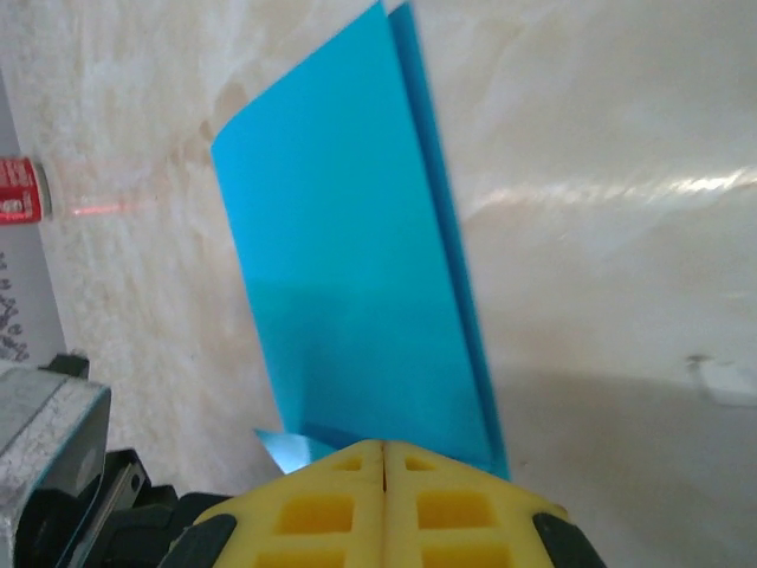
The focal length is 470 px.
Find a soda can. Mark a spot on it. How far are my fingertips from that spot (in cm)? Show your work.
Where the fingertips would meet: pixel (381, 464), depth ≈ 9.3 cm
Soda can: pixel (25, 189), depth ≈ 43.0 cm
Forward = object depth − fingertip depth = 43.0 − 9.3 = 33.7 cm
Right of the fingertips ≈ -33.1 cm
Down from the fingertips ≈ -12.8 cm
Distance = √(forward² + right² + down²) = √(33.7² + (-33.1)² + (-12.8)²) = 48.9 cm
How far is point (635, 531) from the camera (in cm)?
8.4
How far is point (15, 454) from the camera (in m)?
0.095
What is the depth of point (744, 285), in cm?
6.5
